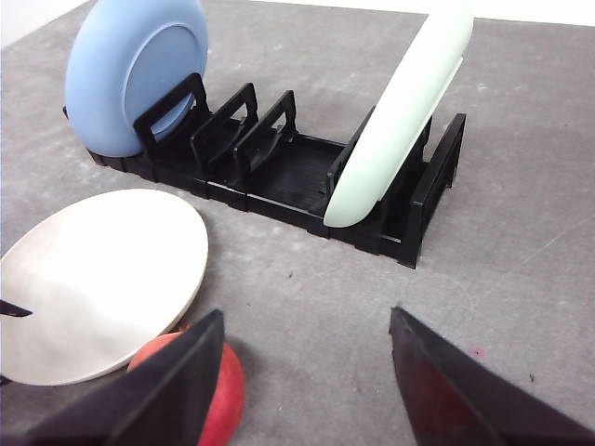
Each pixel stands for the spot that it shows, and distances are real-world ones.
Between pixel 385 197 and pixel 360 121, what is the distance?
206 millimetres

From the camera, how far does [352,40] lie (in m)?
0.64

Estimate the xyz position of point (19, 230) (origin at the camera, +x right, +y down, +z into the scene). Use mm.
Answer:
(-305, 10, 449)

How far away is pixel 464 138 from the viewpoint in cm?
45.9

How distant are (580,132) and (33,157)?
2.097 feet

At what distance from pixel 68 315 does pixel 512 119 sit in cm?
49.0

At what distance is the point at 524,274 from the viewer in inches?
13.41

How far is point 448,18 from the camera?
240 millimetres

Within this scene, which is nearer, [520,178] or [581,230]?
[581,230]

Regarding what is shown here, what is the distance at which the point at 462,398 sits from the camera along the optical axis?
7.8 cm

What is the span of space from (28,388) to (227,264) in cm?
18.2

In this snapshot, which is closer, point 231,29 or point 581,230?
point 581,230

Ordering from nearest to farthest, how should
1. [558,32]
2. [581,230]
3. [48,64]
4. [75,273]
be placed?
[581,230] < [75,273] < [558,32] < [48,64]

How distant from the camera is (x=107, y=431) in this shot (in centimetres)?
6.8

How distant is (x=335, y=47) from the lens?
62.8cm

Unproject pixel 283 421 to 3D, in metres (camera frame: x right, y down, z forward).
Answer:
(-0.015, 0.137, 0.289)

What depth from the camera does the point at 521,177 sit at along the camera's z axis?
16.17 inches

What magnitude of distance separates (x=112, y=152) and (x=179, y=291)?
0.18 m

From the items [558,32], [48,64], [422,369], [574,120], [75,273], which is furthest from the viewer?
[48,64]

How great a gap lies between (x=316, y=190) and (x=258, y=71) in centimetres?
27.1

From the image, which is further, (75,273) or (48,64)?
(48,64)

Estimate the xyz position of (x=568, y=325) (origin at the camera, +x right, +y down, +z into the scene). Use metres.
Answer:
(0.192, 0.076, 0.309)

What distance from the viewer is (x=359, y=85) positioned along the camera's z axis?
21.74 inches
